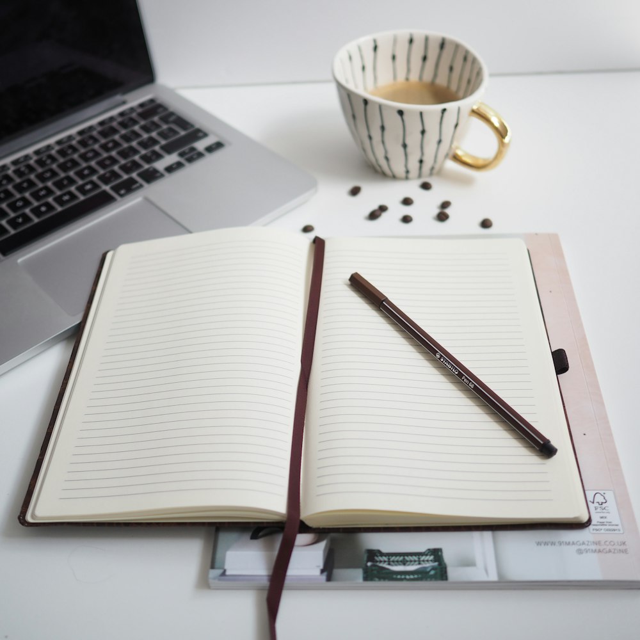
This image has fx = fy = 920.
Report the depth value at the striped ceramic mug.
1) 68.7 centimeters
2) 34.3 centimeters
3) 48.5 centimeters
4) 24.2 centimeters
Answer: 1
Tell which is farther away: the open notebook or the laptop key at <183, 141>.
1) the open notebook
2) the laptop key
Answer: 2
Need depth of the surface at <539, 452> from the camera.
1) 356.2 centimeters
2) 95.2 centimeters
3) 184.1 centimeters
4) 49.2 centimeters
Answer: 4
From the camera, how far is the pen at <454, 365>?
1) 25.9 centimeters
2) 52.2 centimeters
Answer: 2
Work out how far the lined notebook page at <187, 379> is from the camera's viewpoint.
1) 92.7 centimeters
2) 52.9 centimeters
Answer: 2
Which sits closer to the camera, the surface at <509, 46> or the surface at <402, 365>, in this frame?
1) the surface at <402, 365>
2) the surface at <509, 46>
Answer: 1
How far from the camera would you say the surface at <100, 319> is?
1) 106.1 centimeters
2) 57.2 centimeters
Answer: 2
